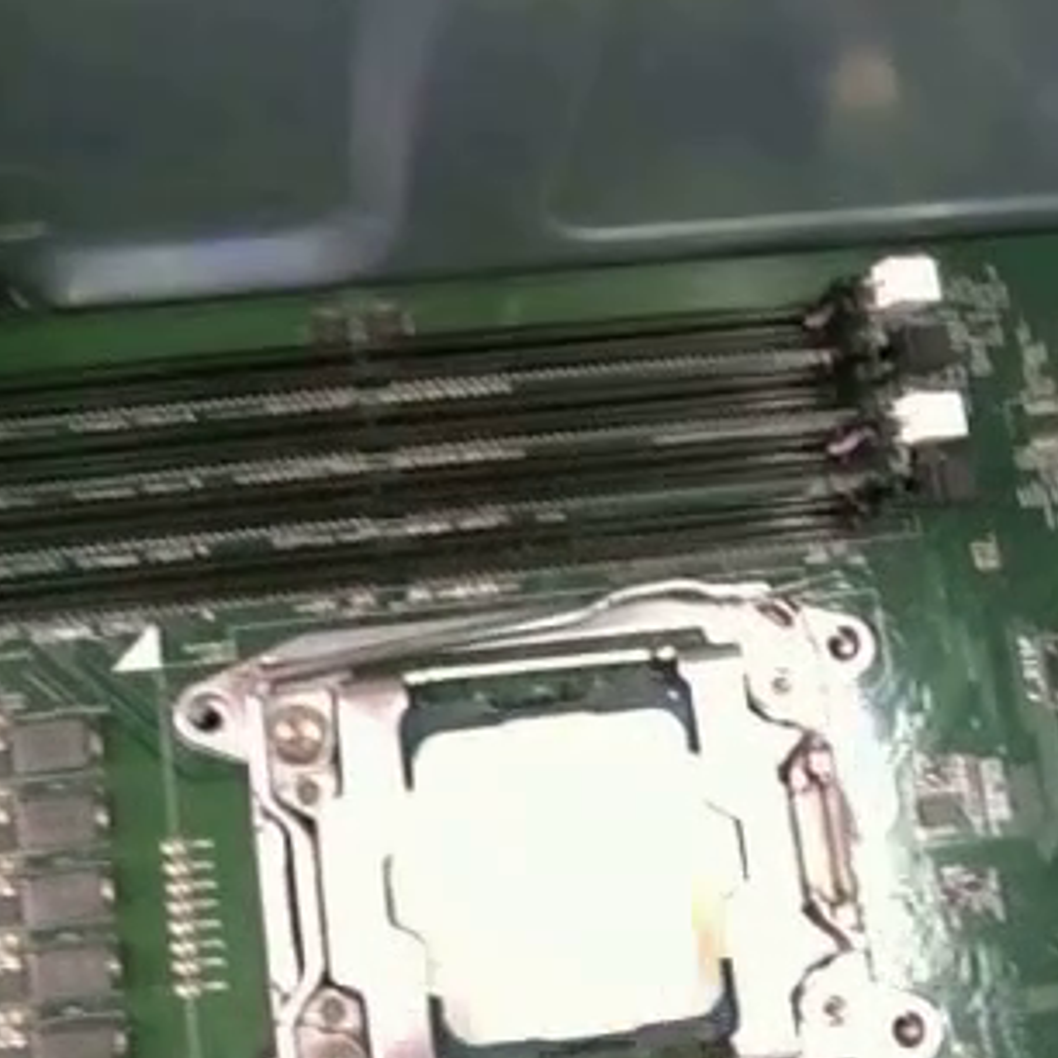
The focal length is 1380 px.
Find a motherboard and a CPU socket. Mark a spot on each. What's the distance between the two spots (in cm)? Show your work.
Motherboard: pixel (834, 720), depth ≈ 20.3 cm
CPU socket: pixel (558, 831), depth ≈ 18.9 cm
Gap across the image ≈ 4.5 cm
Depth gap = 20.3 − 18.9 = 1.4 cm
Total distance = √(gap across the image² + depth gap²) = √(4.5² + 1.4²) = 4.7 cm
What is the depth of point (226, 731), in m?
0.20
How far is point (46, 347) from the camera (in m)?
0.20
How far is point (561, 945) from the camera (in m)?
0.19
